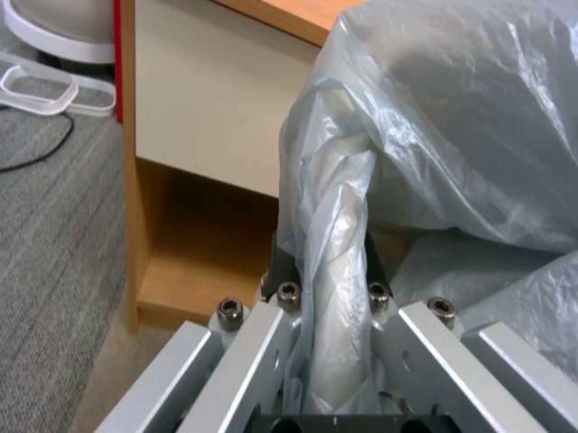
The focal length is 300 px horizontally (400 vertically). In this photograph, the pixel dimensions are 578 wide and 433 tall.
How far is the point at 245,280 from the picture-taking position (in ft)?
1.81

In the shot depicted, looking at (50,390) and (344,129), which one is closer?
(344,129)

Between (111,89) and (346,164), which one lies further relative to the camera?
(111,89)

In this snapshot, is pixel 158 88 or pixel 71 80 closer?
pixel 158 88

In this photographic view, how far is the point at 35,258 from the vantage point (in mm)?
519

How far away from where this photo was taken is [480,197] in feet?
0.46

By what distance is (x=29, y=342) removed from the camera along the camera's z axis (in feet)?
1.44

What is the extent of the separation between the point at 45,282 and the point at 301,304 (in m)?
0.58

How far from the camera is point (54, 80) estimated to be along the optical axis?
828mm

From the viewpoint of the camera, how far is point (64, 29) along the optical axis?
2.631 ft

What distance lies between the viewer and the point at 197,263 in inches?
21.15

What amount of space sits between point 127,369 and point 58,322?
130mm

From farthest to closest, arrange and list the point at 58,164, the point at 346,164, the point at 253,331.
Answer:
1. the point at 58,164
2. the point at 346,164
3. the point at 253,331

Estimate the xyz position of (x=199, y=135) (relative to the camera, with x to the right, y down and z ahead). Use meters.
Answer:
(-0.100, -0.068, 0.325)

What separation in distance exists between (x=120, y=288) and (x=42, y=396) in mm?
162

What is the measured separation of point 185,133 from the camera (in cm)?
32.2

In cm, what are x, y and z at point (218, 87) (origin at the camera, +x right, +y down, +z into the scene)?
(-7.3, -9.9, 29.9)

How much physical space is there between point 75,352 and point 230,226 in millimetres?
304

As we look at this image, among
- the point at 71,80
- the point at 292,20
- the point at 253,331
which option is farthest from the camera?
the point at 71,80

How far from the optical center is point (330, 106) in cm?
12.0

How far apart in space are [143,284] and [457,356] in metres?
0.50

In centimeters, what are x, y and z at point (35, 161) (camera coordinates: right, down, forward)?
(-56.3, -9.3, 64.3)

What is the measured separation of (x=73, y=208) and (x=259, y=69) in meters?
0.53
